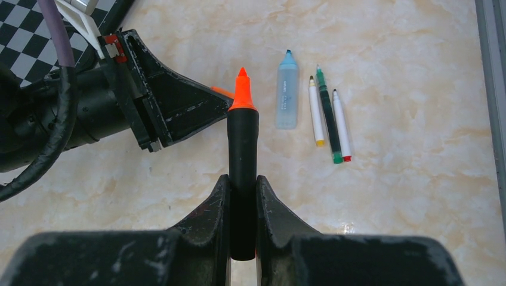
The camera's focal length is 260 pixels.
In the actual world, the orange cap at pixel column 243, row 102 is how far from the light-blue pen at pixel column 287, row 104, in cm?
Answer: 17.4 centimeters.
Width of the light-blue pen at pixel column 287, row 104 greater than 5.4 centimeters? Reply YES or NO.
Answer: NO.
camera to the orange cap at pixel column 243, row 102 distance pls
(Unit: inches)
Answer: 5.2 inches.
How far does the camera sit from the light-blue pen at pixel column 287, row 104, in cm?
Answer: 29.8 centimeters.
